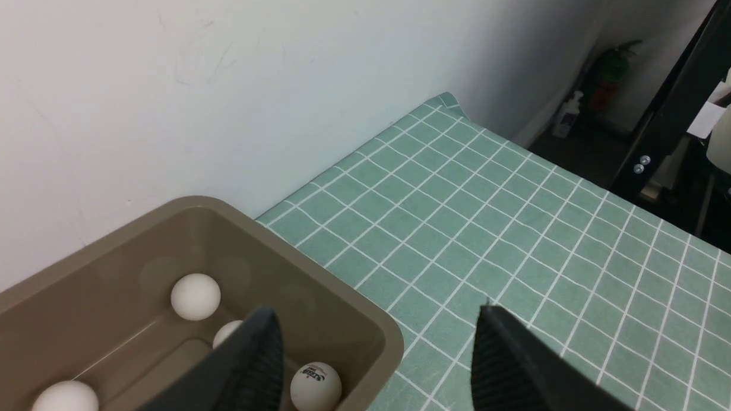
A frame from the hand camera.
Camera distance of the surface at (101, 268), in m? 0.391 m
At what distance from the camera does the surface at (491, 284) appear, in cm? 58.1 cm
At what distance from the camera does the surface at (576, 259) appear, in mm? 645 mm
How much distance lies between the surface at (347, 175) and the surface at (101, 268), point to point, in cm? 33.8 cm
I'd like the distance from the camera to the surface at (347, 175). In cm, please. 67.1 cm
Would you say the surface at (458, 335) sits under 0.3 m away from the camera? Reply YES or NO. NO
